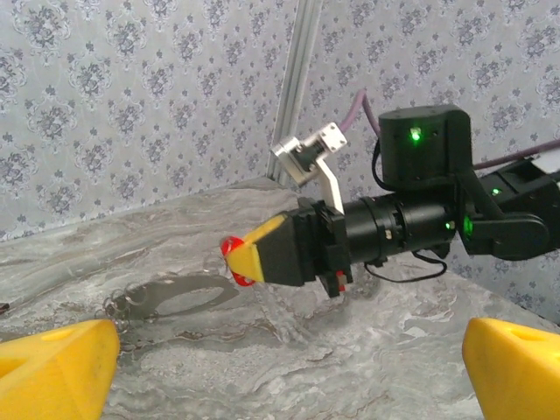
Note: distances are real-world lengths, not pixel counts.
Q1. What's the straight distance from the point at (23, 178) over to the point at (213, 45)?
A1. Roughly 41.1 cm.

Q2. What's the straight distance from the point at (361, 357) over to the point at (348, 108)?
A2. Roughly 58.1 cm.

Q3. What's the straight distance from the point at (47, 212) over to the point at (316, 162)?
A3. Roughly 49.9 cm.

Q4. Estimate depth: the point at (361, 357).
A4. Looks like 43.8 cm.

